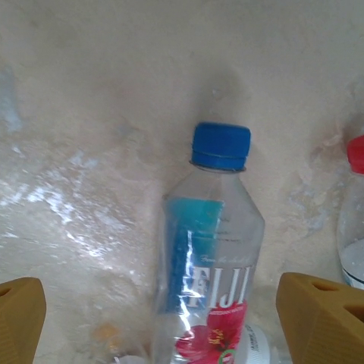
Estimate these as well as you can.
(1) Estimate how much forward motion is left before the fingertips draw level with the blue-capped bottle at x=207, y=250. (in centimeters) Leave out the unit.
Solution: 4.9
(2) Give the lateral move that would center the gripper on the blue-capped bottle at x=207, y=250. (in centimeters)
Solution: 2.5 right
